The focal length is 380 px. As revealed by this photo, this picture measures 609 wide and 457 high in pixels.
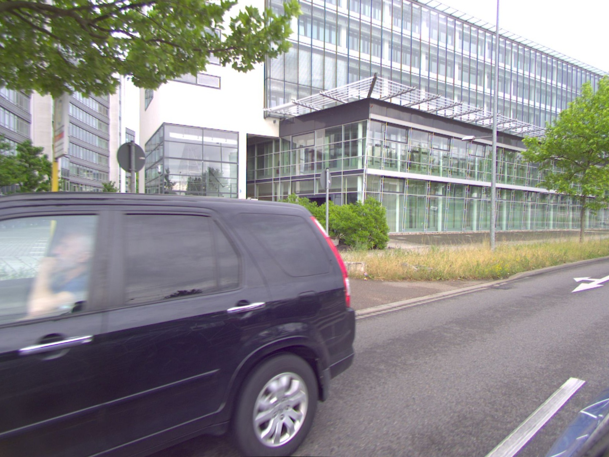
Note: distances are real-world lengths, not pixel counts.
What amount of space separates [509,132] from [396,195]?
14918 millimetres

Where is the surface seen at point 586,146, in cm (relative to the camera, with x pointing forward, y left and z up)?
(2071, -1499, 419)

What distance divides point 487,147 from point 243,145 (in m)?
21.3

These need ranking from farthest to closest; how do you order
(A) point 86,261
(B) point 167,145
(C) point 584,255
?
(B) point 167,145
(C) point 584,255
(A) point 86,261

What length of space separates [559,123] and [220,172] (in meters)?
23.9

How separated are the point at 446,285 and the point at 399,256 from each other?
3071 mm

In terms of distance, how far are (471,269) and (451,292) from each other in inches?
114

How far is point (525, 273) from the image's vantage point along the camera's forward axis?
11.9 metres

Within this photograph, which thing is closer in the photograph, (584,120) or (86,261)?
(86,261)

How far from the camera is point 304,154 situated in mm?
30610

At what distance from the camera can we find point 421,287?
9152 millimetres

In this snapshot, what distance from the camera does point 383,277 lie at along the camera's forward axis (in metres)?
10.3

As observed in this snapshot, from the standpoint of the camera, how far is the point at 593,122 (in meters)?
20.1

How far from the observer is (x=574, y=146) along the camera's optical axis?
80.7 ft

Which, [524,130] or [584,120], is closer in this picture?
[584,120]

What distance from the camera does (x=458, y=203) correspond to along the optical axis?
34.1 meters

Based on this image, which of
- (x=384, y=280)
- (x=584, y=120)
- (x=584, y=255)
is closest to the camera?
(x=384, y=280)

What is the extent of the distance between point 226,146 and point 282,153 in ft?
24.6

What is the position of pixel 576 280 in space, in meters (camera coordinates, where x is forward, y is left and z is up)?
(10.90, -7.58, -1.38)

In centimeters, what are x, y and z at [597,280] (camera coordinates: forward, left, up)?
(1082, -808, -138)

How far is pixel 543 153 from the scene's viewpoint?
22.5 meters

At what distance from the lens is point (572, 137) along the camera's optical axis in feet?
71.6

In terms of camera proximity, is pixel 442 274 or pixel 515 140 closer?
pixel 442 274
